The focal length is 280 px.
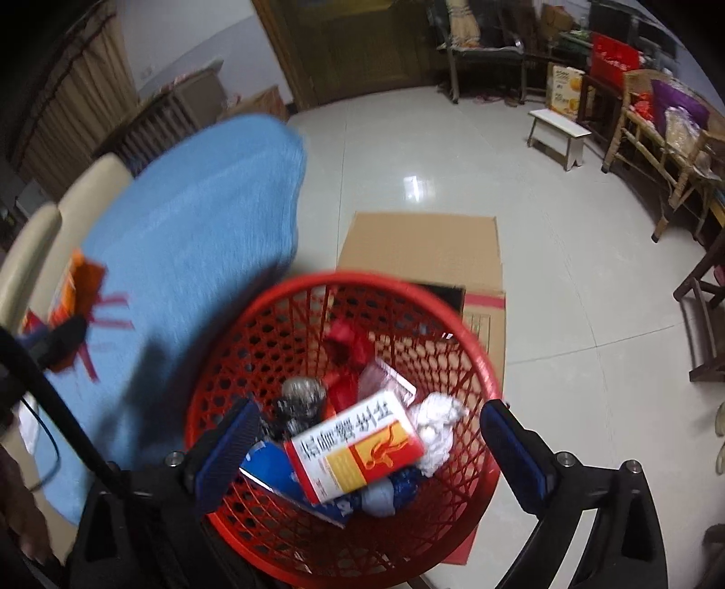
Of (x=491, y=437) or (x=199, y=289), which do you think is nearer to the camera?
(x=491, y=437)

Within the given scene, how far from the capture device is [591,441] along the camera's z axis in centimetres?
53.4

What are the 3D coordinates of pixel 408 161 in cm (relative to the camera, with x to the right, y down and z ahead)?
(21.0, -78.8, 123.3)

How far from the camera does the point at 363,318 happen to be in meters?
0.248

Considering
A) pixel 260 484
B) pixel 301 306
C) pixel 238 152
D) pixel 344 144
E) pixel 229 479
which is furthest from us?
pixel 344 144

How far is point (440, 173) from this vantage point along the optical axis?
3.730 ft

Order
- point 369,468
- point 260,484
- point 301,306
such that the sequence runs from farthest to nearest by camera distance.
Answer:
point 301,306
point 260,484
point 369,468

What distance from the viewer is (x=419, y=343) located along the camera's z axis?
0.233 m

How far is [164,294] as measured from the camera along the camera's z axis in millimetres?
202

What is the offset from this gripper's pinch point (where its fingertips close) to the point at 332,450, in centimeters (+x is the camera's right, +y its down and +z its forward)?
(-2.3, 4.8, 3.5)

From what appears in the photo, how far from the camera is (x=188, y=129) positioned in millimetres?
1413

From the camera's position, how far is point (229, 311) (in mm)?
211

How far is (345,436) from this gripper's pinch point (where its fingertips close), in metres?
0.055

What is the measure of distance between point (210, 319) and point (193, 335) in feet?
0.063

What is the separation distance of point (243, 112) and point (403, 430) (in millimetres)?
2379

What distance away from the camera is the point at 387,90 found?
1.881 m

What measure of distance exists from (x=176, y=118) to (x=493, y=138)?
217.4 cm

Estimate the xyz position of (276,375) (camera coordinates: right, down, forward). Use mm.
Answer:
(-93, 60, 274)

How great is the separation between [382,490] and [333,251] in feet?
3.113

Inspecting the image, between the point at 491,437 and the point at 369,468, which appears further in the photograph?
the point at 369,468

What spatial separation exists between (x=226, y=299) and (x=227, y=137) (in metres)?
0.392

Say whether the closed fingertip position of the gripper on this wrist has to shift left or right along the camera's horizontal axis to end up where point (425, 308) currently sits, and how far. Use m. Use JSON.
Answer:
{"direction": "right", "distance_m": 0.042}

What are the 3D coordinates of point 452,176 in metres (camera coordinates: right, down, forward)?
(0.392, -0.646, 1.110)

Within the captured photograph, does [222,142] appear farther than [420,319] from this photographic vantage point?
Yes

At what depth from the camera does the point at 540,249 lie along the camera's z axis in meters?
0.844

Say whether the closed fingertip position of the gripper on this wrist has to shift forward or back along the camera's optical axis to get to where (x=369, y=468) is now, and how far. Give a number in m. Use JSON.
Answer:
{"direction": "forward", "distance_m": 0.025}

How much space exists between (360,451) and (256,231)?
0.640 ft
